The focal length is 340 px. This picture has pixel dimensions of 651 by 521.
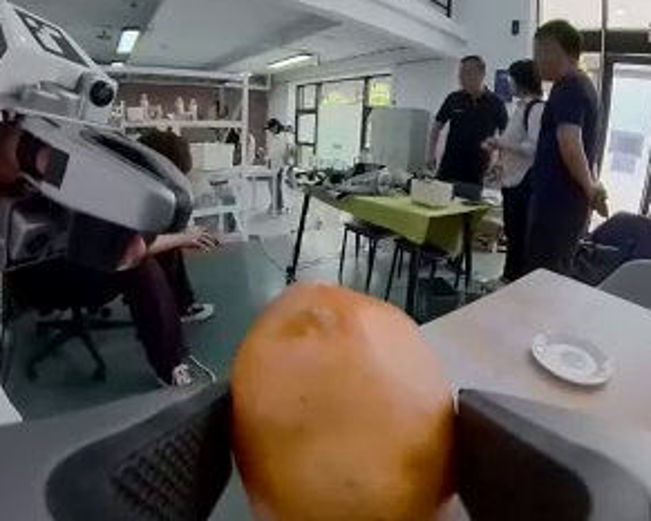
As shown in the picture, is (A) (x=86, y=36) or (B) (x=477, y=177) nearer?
(B) (x=477, y=177)

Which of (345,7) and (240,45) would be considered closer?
(345,7)

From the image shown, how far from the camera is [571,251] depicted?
1.26 m

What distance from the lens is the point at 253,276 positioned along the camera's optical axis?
104.98 inches

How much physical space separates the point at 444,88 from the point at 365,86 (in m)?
1.63

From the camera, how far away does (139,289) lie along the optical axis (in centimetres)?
128.6

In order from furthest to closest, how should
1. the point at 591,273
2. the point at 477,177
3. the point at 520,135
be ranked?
the point at 477,177 → the point at 520,135 → the point at 591,273

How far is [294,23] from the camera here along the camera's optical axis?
4038 mm

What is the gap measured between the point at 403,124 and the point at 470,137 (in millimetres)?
2883

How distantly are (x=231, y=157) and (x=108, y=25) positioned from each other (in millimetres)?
2644

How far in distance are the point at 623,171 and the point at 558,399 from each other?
4460 mm

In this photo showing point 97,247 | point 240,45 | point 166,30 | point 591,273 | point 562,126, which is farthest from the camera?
point 240,45

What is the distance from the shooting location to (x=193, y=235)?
5.047 ft

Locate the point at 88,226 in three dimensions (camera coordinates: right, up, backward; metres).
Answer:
(-0.131, 0.016, -0.167)

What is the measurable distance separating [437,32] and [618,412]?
16.493 ft

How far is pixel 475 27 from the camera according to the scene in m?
3.94

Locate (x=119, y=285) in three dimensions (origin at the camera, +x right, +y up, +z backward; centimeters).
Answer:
(-84.3, -11.1, -128.8)

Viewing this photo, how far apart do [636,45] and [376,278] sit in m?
4.11

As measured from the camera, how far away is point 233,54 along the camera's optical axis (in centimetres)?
531.7

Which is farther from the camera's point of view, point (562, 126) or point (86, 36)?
point (86, 36)

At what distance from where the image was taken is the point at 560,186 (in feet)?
3.90

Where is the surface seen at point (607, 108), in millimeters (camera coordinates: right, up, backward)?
(3430, 1814, -3067)

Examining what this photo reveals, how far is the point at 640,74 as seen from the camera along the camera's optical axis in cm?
265.5
